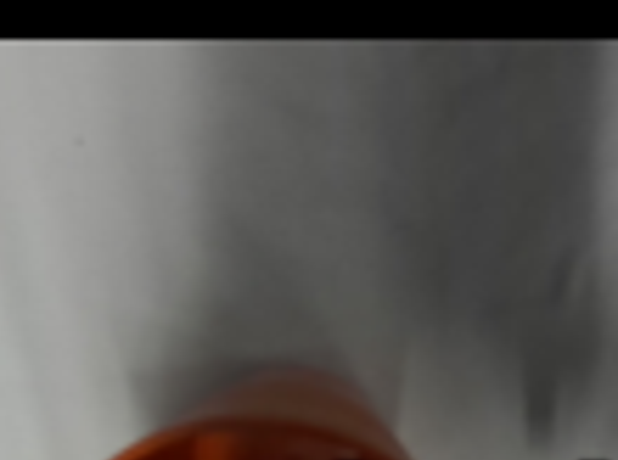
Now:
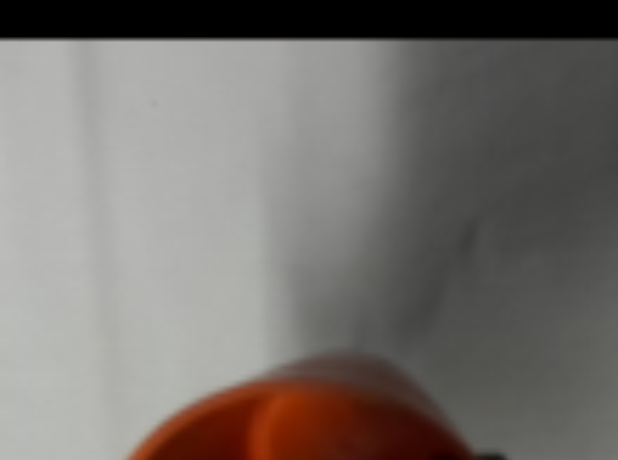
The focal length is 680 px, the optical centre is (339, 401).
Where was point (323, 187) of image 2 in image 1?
[347, 237]
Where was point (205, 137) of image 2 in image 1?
[164, 183]
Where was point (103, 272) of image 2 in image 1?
[40, 392]
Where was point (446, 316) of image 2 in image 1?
[539, 394]
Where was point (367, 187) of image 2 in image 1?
[413, 230]
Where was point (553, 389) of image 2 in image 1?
out of view
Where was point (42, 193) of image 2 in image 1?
out of view
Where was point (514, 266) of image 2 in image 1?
out of view
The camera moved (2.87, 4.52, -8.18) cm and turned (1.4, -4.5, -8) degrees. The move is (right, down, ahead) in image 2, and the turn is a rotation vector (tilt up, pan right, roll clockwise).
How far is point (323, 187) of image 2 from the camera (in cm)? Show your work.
Match in image 1: (347, 237)
Lens distortion: small
Without the rotation = (347, 237) rotated by (-1.4, 4.5, 8) degrees = (422, 260)
Shift in x = 422 - 323 = 99 px
Pixels from centre = 422 - 339 = 83 px
Depth = (focal length * move right - pixels from centre * move ahead) / shift = (680 * 2.87 - 83 * (-8.18)) / 99 = (1951.6 - (-678.94)) / 99 = 2630.54 / 99 = 26.6 cm
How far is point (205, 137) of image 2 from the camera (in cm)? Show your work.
Match in image 1: (164, 183)
Lens distortion: small
Without the rotation = (164, 183) rotated by (-1.4, 4.5, 8) degrees = (251, 186)
Shift in y = 186 - 137 = 49 px
Pixels from centre = 186 - 401 = -215 px
Depth = (focal length * move down - pixels from centre * move ahead) / shift = (680 * 4.52 - (-215) * (-8.18)) / 49 = (3073.6 - 1758.7) / 49 = 1314.9 / 49 = 26.8 cm
